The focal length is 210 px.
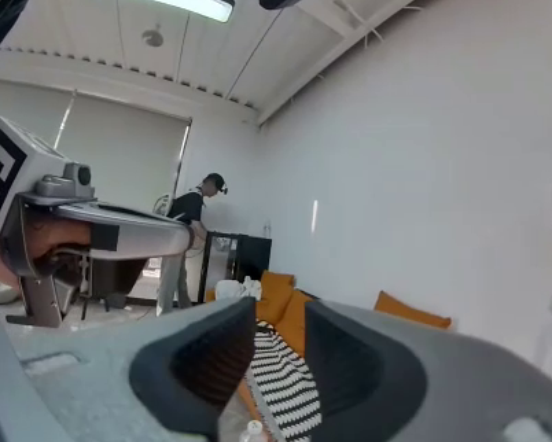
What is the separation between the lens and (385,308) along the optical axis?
1.036 metres

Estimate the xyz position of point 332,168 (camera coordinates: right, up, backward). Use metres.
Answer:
(0.483, 0.441, -1.664)

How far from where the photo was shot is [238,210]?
9.883ft

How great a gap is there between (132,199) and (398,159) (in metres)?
3.001

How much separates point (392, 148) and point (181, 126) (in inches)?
111.22

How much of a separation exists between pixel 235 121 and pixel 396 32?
8.130 ft

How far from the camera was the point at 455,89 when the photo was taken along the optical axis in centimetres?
78.6

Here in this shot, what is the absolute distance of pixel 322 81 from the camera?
1912 mm

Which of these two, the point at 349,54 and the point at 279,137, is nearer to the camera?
the point at 349,54

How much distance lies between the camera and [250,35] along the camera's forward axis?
1573 millimetres

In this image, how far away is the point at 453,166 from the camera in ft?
2.745

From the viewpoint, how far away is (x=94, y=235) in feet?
0.397

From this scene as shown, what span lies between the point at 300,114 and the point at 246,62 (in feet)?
2.948

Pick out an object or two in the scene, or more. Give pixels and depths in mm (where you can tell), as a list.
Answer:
- person (201, 198)
- striped cloth (286, 387): 898 mm

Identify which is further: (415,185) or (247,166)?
(247,166)

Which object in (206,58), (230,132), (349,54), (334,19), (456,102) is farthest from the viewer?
(230,132)

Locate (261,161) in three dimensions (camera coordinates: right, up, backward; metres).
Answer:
(-0.216, 0.891, -2.985)

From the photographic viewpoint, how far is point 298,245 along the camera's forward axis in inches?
77.08
